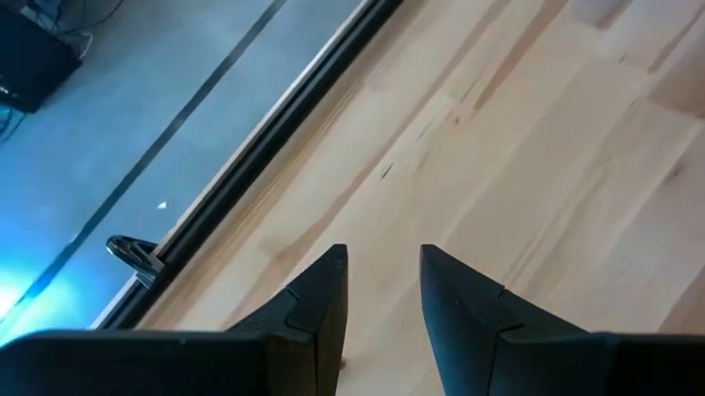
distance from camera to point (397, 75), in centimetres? 34 centimetres
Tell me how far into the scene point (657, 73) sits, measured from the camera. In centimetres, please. 26 centimetres
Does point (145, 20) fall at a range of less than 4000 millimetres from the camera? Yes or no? yes
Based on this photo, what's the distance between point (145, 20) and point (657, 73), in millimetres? 2579 millimetres
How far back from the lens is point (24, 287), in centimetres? 171 centimetres
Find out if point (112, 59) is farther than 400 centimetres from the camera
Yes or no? no
